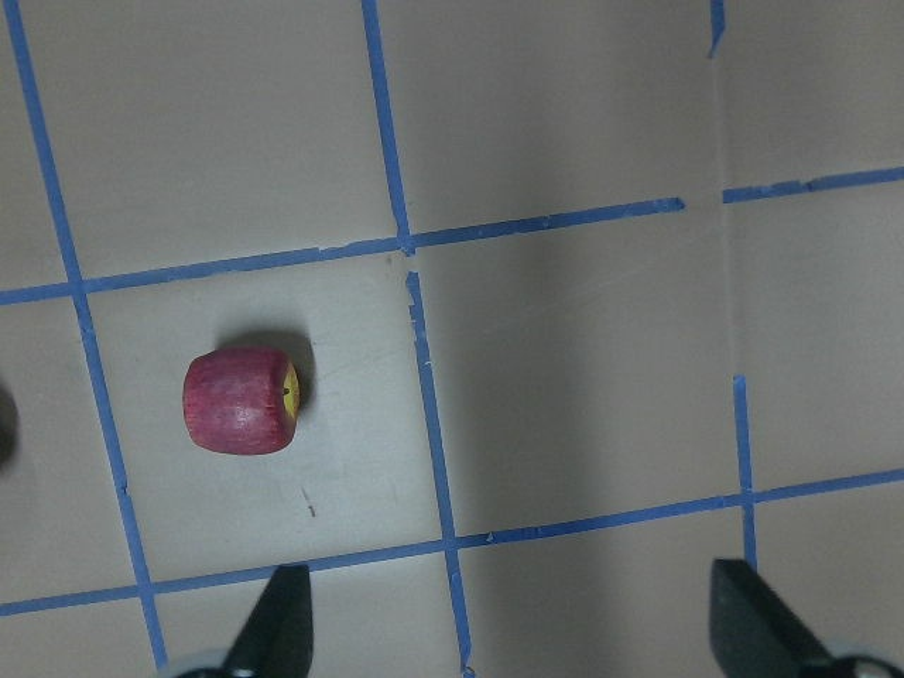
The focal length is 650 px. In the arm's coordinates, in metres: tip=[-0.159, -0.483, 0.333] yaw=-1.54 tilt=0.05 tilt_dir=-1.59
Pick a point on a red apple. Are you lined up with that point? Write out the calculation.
Red apple: pixel (240, 401)
Going straight down, the gripper lands at: (454, 366)
Gap right in the picture ~ -0.140 m
Gap up in the picture ~ -0.009 m
Picture right, in the arm's axes = (cos(yaw), sin(yaw)) = (cos(-1.54), sin(-1.54)) = (0.031, -1.000)
Picture up, in the arm's axes = (-sin(yaw), cos(yaw)) = (1.000, 0.031)
Move = gap right * picture right + gap up * picture up = -0.140 * (0.031, -1.000) + (-0.009) * (1.000, 0.031) = (-0.013, 0.140) m
Target = tip + move = (-0.159, -0.483) + (-0.013, 0.140) = (-0.172, -0.343) m
Length of the move = sqrt((-0.013)**2 + 0.140**2) = 0.141 m
Lined up (within 0.02 m)? 0.141 >= 0.02, so no
